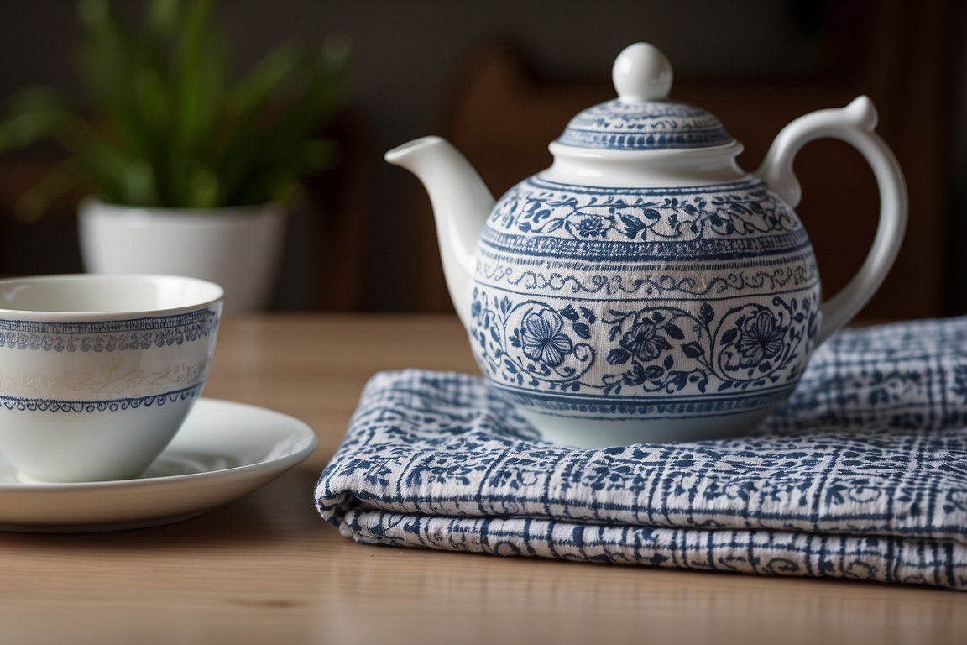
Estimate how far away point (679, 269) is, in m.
0.979
